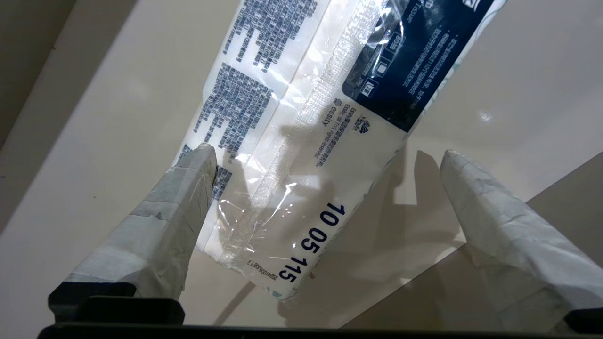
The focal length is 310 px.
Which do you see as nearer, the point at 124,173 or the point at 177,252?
the point at 177,252

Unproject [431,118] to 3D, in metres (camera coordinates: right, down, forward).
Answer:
(0.072, -0.031, 0.168)

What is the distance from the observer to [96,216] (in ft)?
0.710

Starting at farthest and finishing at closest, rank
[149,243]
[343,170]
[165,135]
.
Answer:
[165,135]
[343,170]
[149,243]

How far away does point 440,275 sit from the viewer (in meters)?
0.191

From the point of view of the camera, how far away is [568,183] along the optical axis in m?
0.159

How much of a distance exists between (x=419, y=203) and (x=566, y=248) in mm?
100

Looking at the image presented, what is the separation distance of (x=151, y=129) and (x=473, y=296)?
22.1 cm

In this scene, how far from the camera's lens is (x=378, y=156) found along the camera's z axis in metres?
0.130

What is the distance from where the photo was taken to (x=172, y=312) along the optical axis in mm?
69

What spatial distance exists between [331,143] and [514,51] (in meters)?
0.111

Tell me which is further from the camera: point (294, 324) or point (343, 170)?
point (294, 324)

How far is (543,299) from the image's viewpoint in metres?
0.078

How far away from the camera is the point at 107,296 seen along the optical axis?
0.224 feet

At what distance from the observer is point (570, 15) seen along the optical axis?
0.146 meters

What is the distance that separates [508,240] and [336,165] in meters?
0.068

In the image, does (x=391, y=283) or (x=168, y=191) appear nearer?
(x=168, y=191)

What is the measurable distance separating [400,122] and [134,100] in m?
0.157

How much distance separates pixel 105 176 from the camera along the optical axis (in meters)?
0.205

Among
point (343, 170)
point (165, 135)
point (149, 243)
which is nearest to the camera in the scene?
point (149, 243)

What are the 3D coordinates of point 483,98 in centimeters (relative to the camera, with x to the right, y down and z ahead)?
(9.9, -4.2, 16.3)

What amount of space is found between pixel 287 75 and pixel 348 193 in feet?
0.189

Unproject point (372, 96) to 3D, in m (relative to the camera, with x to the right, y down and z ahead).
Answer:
(0.029, -0.032, 0.123)
